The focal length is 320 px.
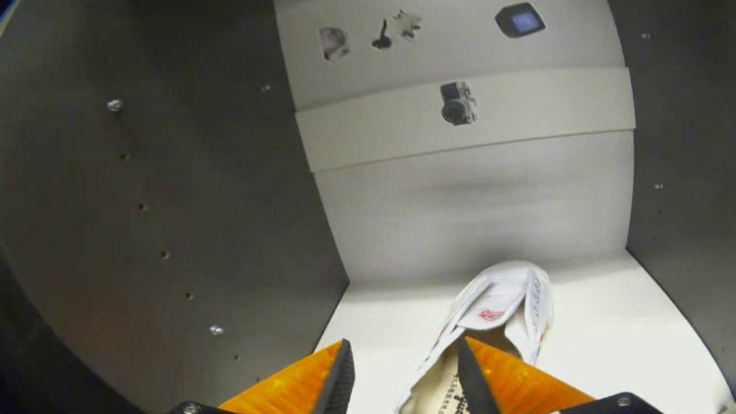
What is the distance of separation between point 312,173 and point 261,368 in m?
0.216

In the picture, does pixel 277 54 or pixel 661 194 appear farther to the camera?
pixel 277 54

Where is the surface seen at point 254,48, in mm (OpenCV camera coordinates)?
(-106, -162, 246)

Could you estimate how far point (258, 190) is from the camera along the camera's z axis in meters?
0.244

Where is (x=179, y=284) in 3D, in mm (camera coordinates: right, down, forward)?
(-109, 49, 156)

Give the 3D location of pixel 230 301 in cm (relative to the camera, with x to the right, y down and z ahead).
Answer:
(-9.2, 7.0, 19.1)

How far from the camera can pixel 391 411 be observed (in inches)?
7.28

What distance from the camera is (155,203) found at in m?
0.152

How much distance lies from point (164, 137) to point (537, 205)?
1.029 ft

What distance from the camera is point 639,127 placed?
0.212 metres

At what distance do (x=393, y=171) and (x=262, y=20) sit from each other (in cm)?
22.3

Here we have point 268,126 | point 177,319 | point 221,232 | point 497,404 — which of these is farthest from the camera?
point 268,126

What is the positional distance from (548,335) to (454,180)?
18.2cm

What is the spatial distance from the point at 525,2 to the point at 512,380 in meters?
0.330

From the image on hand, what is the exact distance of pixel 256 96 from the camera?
25.0cm

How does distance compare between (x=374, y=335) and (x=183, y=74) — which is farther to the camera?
(x=374, y=335)

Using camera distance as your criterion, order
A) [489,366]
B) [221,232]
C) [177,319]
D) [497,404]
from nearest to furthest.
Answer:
[497,404] < [489,366] < [177,319] < [221,232]

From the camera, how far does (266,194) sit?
25.3cm

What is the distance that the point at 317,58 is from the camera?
0.933 ft

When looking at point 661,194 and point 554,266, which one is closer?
point 661,194

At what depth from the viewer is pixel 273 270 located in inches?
9.55

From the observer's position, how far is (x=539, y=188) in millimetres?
274

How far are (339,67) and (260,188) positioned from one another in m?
0.151
